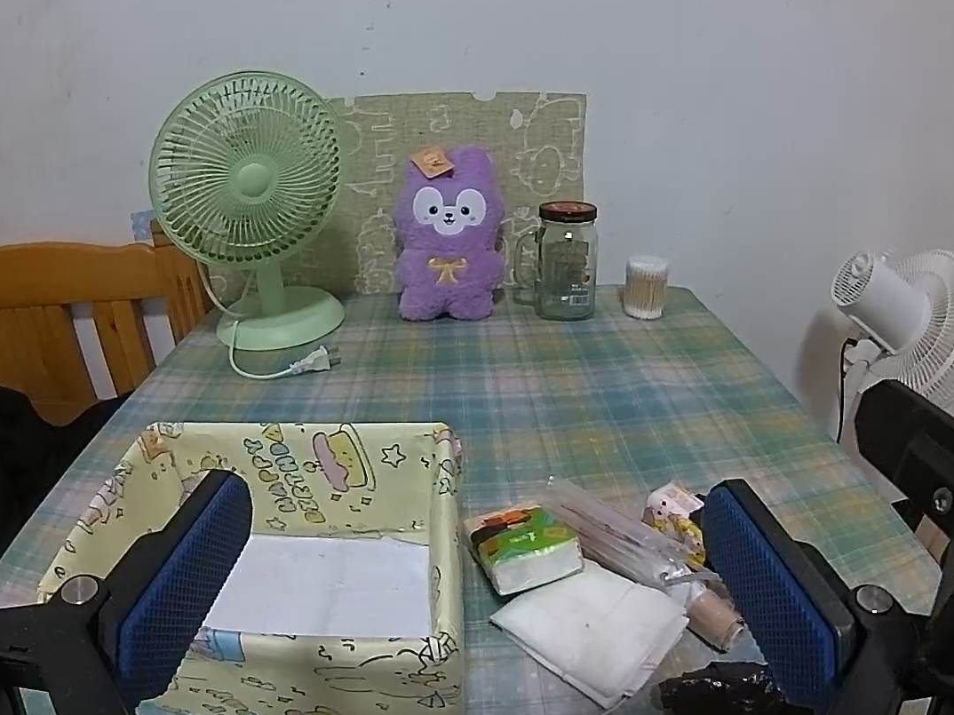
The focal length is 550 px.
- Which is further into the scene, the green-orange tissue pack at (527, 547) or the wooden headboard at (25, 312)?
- The wooden headboard, I'd say.
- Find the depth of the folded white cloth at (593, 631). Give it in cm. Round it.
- Its depth is about 25 centimeters.
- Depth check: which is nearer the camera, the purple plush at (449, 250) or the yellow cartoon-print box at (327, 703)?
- the yellow cartoon-print box
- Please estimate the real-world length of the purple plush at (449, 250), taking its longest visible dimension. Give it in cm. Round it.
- That's around 21 centimeters.
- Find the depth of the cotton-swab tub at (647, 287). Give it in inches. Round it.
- Approximately 26 inches.
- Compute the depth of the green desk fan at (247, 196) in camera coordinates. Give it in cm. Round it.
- It's 51 centimeters away.
